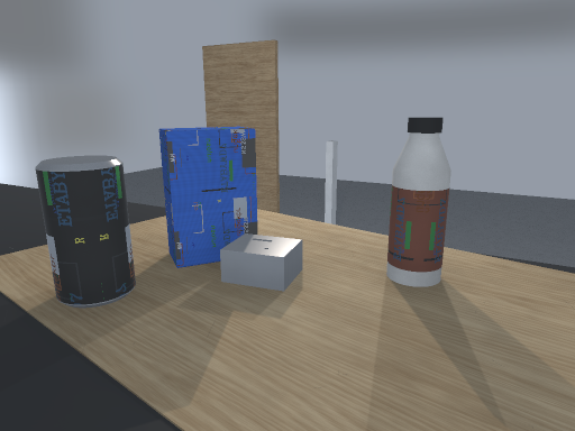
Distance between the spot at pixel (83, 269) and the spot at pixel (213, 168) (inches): 6 inches
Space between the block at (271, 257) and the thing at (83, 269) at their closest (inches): 3 inches
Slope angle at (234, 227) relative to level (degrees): 90°
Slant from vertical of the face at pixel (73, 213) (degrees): 0°
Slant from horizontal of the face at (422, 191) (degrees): 89°
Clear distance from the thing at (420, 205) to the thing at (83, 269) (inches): 10 inches
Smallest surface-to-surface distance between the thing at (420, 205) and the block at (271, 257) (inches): 3 inches
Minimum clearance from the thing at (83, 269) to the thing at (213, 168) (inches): 2 inches
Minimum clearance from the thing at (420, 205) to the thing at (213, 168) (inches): 6 inches
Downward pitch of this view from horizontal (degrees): 15°
